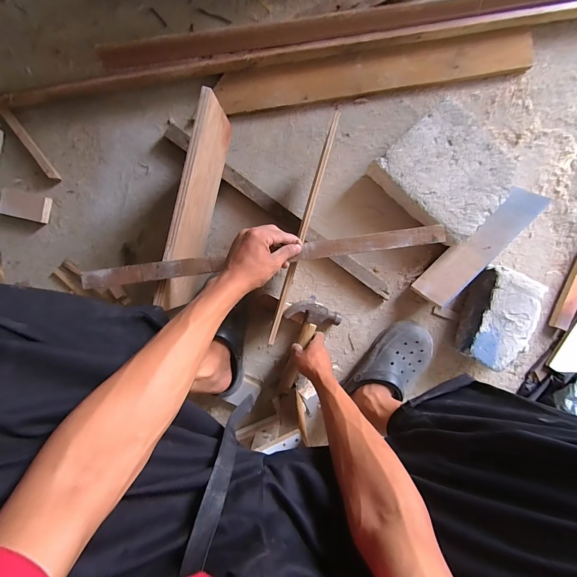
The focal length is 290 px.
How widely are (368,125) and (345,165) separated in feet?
0.331

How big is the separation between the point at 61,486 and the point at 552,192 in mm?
959

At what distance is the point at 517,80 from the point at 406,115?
0.820 ft

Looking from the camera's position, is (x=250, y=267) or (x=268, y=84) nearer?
(x=250, y=267)

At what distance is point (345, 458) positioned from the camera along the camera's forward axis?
364 mm

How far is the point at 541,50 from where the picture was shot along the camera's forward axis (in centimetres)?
64.0

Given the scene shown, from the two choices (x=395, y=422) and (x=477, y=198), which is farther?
(x=477, y=198)

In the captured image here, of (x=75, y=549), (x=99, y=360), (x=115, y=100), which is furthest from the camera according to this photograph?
(x=115, y=100)

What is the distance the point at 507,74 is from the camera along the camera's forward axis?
64.1 cm

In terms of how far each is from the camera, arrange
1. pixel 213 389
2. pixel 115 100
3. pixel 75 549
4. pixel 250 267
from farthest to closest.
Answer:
pixel 115 100, pixel 213 389, pixel 250 267, pixel 75 549

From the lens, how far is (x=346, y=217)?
2.176ft

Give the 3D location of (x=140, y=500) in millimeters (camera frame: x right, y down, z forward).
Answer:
(-157, 224, 310)

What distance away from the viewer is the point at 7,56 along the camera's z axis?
0.638m

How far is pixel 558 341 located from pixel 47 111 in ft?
4.123

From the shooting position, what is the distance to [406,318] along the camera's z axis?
686mm

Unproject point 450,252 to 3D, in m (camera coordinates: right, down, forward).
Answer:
(0.358, -0.080, 0.646)

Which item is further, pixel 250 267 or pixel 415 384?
pixel 415 384

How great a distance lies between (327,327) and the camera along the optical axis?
674mm

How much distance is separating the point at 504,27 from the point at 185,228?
0.791 m

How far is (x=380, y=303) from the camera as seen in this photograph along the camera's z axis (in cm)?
67.9

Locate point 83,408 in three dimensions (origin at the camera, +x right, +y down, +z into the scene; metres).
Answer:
(-0.176, 0.103, 0.251)

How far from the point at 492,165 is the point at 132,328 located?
2.395 feet

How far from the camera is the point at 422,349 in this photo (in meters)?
0.619
